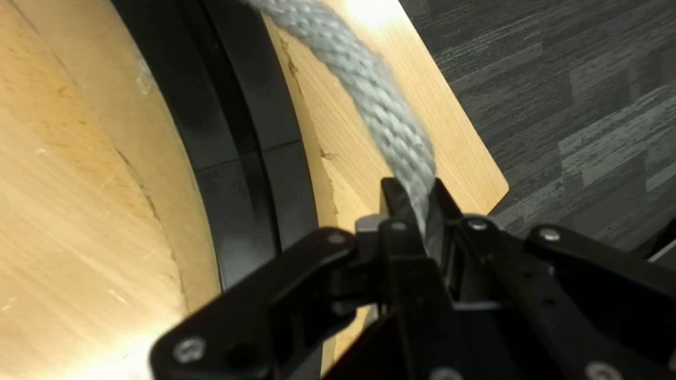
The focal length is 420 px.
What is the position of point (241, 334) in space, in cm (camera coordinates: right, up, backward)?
(-1.9, -2.9, -8.5)

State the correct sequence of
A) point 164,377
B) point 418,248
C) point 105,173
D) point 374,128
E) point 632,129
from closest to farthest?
point 164,377
point 418,248
point 374,128
point 105,173
point 632,129

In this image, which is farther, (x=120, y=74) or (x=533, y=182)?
(x=533, y=182)

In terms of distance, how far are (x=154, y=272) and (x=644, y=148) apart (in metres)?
2.122

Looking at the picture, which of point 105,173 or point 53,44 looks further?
point 105,173

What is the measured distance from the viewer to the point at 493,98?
1452mm

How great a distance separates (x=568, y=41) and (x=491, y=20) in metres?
0.369

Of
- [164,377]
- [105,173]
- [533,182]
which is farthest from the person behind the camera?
[533,182]

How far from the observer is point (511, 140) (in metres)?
1.521

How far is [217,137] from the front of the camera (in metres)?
0.232

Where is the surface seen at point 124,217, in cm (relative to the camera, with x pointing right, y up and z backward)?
(-14.4, -1.9, -29.0)

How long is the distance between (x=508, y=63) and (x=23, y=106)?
1.469m

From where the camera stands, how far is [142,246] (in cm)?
29.8

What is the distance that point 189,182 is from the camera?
249 millimetres

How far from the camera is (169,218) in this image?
0.819ft

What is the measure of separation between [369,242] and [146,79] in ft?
0.547

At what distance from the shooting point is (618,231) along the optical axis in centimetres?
185.4

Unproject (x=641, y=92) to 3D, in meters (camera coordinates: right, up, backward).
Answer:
(1.266, 0.406, -1.732)

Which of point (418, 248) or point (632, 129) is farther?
point (632, 129)

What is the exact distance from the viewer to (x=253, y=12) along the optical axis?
222mm

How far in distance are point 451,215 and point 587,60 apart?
5.843ft

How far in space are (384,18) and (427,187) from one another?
224mm

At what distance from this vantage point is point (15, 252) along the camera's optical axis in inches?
10.65
